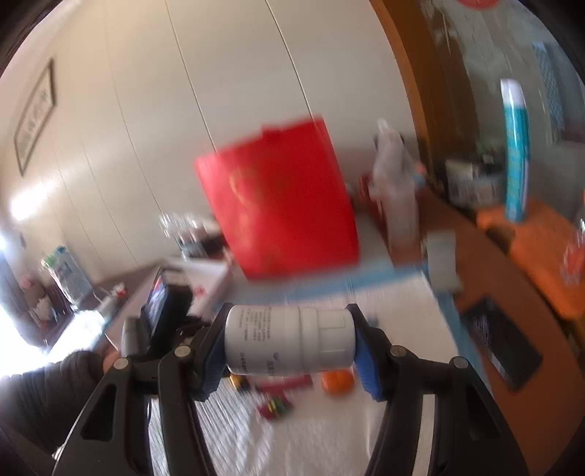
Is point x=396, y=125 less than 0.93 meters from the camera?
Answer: yes
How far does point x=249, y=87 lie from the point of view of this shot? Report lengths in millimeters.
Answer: ~656 millimeters
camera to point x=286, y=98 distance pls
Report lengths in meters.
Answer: ~0.675 meters
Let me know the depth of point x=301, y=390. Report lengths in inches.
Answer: ~10.4 inches
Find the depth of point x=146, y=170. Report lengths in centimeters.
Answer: ~83.5 centimeters
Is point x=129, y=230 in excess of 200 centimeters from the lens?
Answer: no
